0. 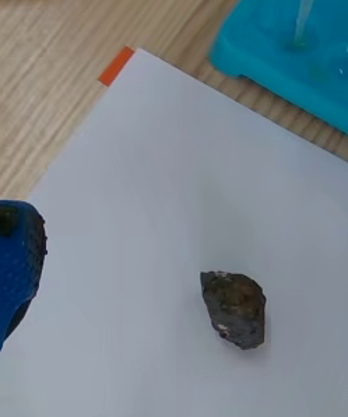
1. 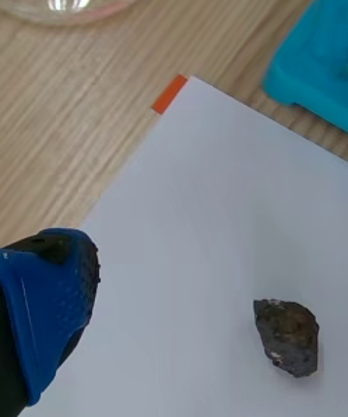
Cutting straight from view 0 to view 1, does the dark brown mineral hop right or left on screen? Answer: right
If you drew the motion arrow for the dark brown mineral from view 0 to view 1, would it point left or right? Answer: right
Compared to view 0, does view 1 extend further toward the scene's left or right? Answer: left
